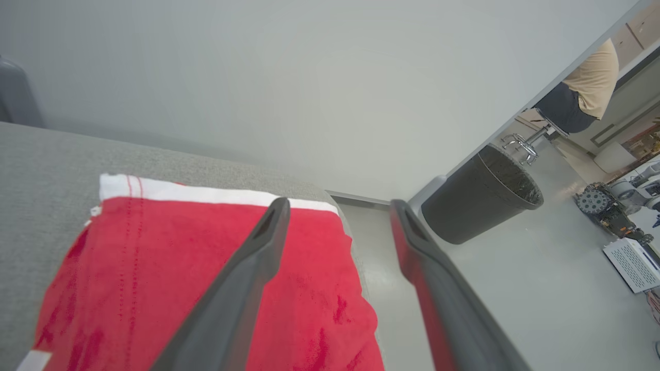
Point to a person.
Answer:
(583,93)

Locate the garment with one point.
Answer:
(154, 288)

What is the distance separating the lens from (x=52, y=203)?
6.84 inches

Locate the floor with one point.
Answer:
(515,309)

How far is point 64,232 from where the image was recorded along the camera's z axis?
0.165 m

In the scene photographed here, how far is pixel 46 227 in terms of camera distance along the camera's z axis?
0.536 feet

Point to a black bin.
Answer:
(480,201)
